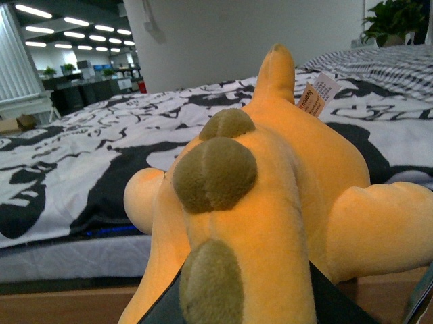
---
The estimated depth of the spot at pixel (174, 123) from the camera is 62 cm.
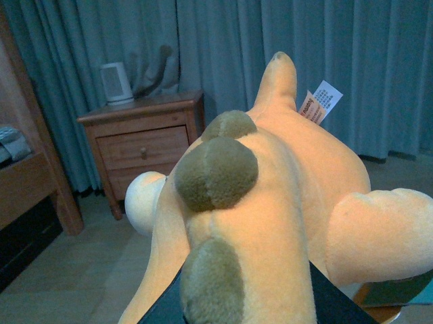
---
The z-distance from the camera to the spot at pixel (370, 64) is 123 cm.
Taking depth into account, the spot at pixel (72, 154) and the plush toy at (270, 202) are 156 cm apart.
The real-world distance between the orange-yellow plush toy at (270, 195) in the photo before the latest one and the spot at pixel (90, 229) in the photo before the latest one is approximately 30 cm.
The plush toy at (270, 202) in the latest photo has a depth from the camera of 8 cm.
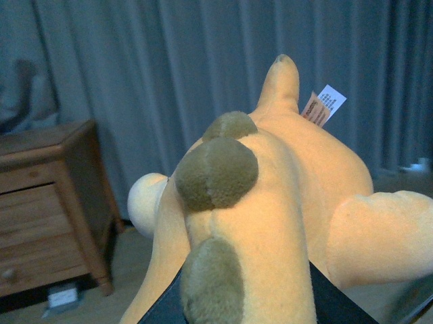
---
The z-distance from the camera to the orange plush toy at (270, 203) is 8 cm.
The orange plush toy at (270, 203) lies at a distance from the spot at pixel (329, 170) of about 8 cm.
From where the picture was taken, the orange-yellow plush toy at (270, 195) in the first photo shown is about 7 cm away.
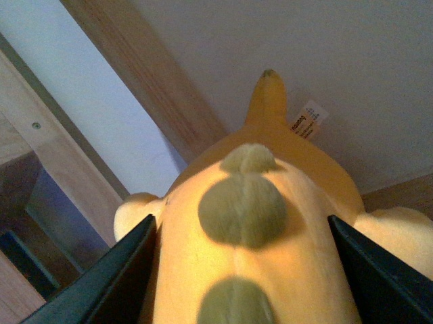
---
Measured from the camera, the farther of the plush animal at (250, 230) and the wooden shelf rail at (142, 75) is the wooden shelf rail.
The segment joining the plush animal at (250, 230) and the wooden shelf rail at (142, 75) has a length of 25 cm.
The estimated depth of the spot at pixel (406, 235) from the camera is 12 cm.
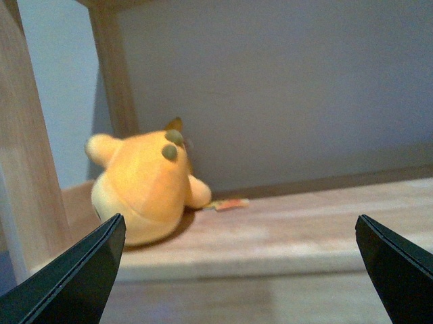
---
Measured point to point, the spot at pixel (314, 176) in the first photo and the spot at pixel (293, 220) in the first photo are 6 cm apart.
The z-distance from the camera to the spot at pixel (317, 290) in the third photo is 7 cm.
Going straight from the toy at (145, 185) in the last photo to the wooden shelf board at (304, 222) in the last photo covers 17 cm.
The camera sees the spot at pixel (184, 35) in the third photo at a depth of 94 cm.
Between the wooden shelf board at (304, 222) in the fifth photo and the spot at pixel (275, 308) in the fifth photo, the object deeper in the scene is the wooden shelf board at (304, 222) in the fifth photo.
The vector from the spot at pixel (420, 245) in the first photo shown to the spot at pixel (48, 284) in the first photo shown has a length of 40 cm.
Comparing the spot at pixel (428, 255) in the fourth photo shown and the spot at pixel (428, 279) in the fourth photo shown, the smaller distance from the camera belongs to the spot at pixel (428, 279) in the fourth photo shown.
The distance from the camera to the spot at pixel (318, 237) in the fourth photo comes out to 8 cm.
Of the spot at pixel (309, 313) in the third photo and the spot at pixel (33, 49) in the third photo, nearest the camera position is the spot at pixel (309, 313) in the third photo.
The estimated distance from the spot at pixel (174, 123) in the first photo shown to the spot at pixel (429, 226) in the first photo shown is 55 cm.
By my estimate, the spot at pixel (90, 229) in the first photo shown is 31 cm from the camera.
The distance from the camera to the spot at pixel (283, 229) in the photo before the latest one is 7 cm.
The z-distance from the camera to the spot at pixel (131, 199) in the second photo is 18 cm.
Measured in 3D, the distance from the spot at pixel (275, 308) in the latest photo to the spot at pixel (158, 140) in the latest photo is 21 cm.
